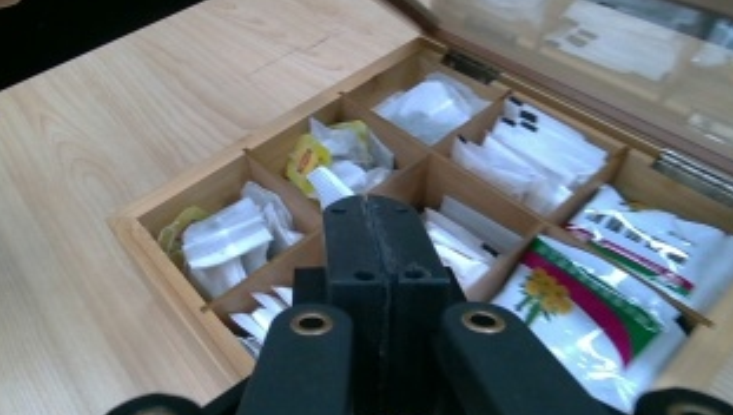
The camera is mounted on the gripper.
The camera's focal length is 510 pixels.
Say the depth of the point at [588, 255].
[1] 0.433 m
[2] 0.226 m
2
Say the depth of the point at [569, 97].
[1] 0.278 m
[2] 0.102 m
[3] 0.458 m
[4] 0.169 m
1
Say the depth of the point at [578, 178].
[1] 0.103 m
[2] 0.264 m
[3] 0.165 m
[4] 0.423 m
2
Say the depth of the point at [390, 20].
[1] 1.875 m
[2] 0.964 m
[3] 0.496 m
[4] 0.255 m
3
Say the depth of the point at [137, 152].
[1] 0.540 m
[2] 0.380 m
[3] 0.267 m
2
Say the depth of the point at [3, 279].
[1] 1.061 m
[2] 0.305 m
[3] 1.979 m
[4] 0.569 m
2
